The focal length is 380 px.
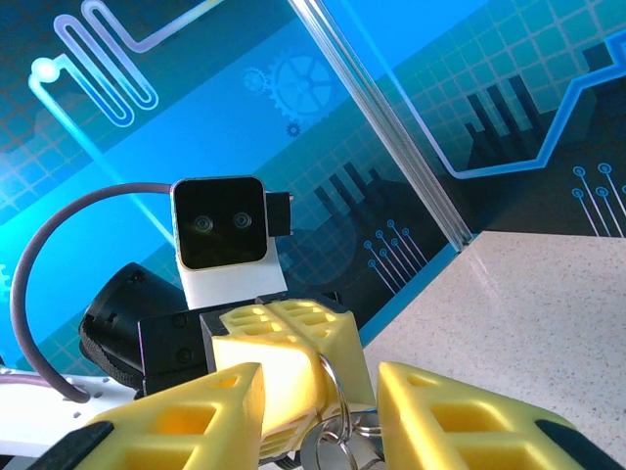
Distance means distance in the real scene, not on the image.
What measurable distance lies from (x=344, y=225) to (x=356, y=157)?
15.2 cm

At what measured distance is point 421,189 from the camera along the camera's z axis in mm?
877

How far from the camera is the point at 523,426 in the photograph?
61 mm

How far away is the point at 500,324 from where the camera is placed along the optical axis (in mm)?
593

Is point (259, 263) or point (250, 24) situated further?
point (250, 24)

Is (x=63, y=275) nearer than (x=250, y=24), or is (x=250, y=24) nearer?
(x=63, y=275)

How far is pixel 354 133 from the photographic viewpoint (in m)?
0.836

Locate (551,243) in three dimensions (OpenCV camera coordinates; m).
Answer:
(0.420, 0.008, 0.673)

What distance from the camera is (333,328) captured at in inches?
4.84

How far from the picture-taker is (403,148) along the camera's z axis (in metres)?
0.849

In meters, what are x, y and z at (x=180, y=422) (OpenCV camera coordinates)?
(-0.026, 0.035, 0.072)

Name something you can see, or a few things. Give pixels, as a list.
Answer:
- keyring [342, 439]

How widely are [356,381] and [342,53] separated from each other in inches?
31.71

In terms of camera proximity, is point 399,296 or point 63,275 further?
point 399,296

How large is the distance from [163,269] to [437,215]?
611mm

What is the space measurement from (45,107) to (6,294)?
328 mm

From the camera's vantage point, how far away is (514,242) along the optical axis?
0.742 metres

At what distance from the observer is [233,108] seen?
0.753 meters
